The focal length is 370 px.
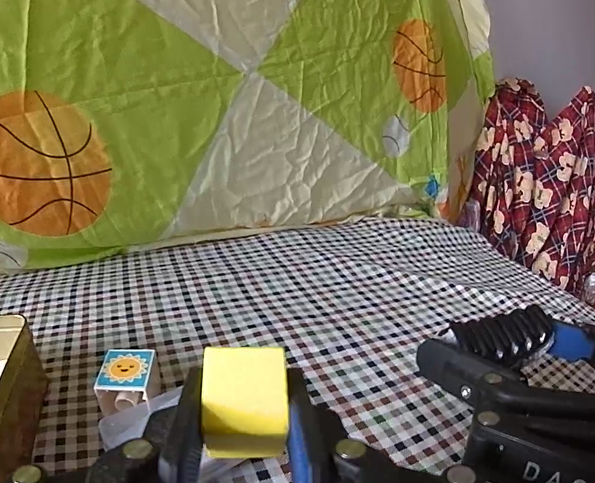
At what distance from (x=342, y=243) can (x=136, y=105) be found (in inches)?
11.69

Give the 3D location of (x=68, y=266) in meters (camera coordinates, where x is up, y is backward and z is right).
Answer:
(-0.024, -0.367, -0.264)

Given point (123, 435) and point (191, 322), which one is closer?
point (123, 435)

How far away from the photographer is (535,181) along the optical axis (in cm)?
68.5

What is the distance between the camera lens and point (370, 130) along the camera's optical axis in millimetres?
514

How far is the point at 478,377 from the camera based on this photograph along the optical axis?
119 mm

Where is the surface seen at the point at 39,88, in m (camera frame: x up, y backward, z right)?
(0.159, -0.268, -0.239)

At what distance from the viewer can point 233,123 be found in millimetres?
401

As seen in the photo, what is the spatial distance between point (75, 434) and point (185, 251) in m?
0.277

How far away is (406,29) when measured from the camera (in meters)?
0.496

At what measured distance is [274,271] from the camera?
0.390m

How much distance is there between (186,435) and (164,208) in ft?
1.136

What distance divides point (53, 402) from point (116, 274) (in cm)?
19.2

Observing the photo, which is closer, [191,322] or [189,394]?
[189,394]

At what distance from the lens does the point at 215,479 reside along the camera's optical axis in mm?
155

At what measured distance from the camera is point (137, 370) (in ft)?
0.614

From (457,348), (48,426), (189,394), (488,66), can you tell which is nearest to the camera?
(189,394)

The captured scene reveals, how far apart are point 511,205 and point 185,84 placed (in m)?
0.654

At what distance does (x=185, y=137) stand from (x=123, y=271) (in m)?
0.162

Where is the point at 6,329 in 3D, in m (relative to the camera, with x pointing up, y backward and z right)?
(-0.054, -0.182, -0.192)

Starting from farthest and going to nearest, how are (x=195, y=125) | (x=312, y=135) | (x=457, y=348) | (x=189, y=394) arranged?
(x=312, y=135), (x=195, y=125), (x=457, y=348), (x=189, y=394)

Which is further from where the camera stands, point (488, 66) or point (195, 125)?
point (488, 66)

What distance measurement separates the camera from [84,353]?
23.5 cm
